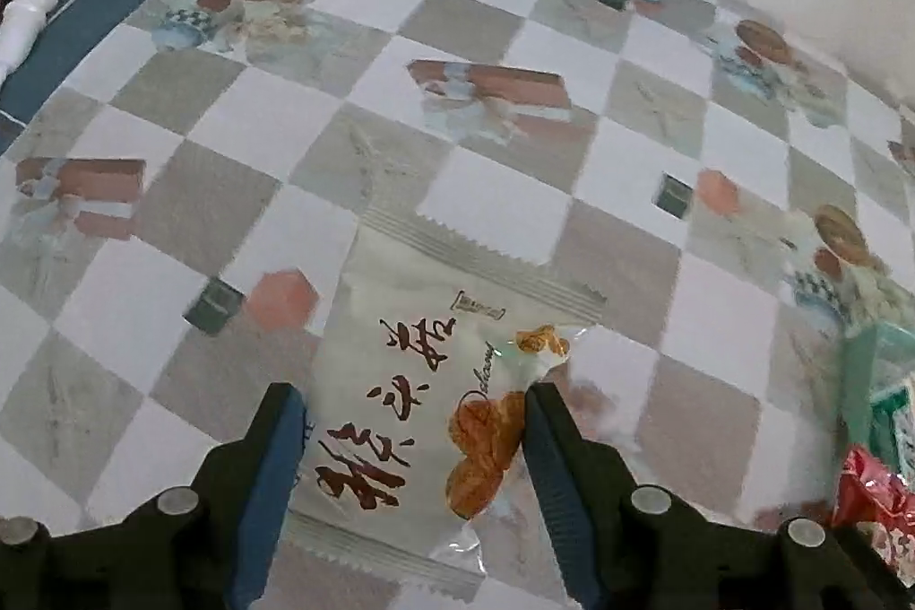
required jaw opening for the white snack packet - 5.0 centimeters.
the white snack packet camera distance - 12.5 centimeters.
